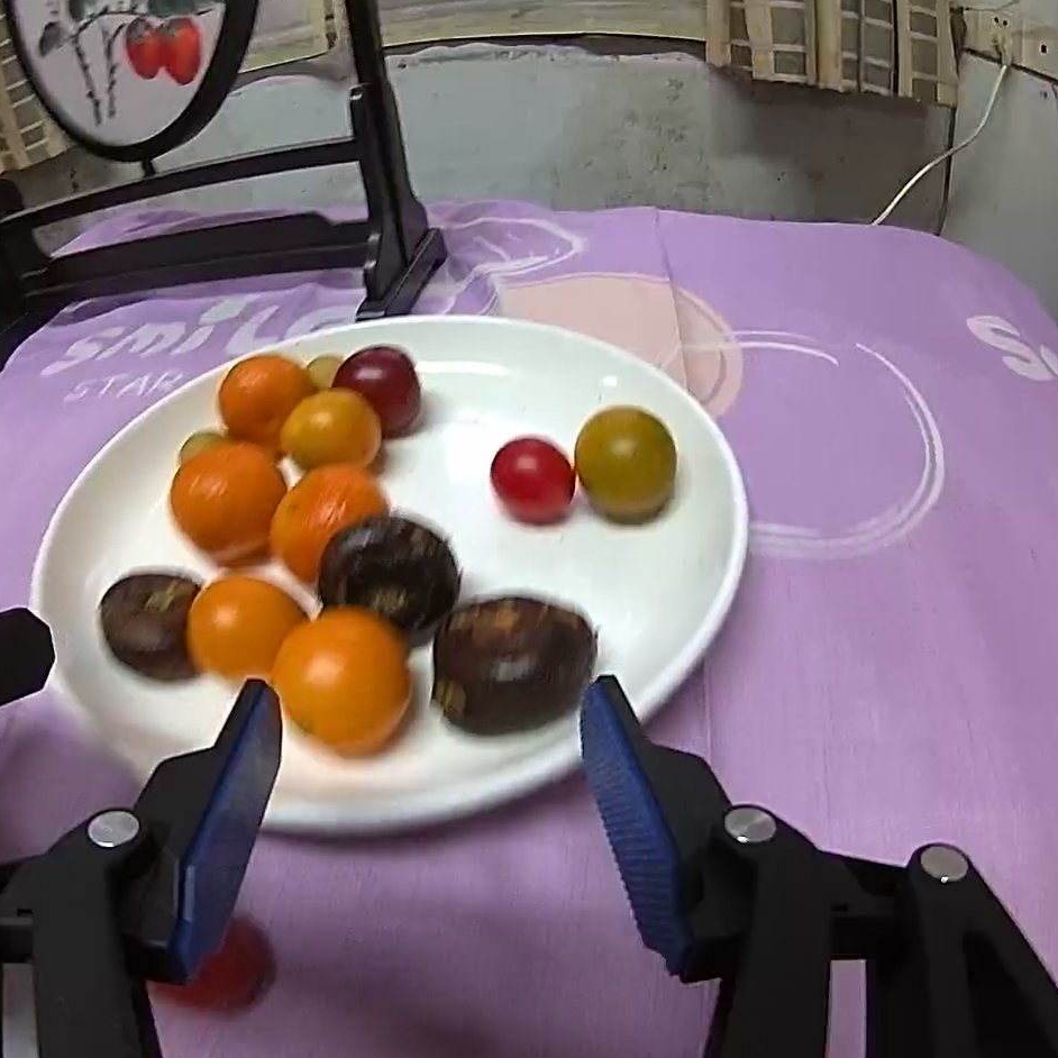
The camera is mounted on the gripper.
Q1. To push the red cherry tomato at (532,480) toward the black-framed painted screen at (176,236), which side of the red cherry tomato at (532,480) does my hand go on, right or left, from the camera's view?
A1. right

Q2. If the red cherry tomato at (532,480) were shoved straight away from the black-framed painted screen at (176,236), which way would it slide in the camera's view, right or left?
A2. right

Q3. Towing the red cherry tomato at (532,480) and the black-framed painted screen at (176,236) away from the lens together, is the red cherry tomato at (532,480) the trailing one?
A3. yes

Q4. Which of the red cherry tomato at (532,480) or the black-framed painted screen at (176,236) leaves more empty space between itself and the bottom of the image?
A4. the black-framed painted screen

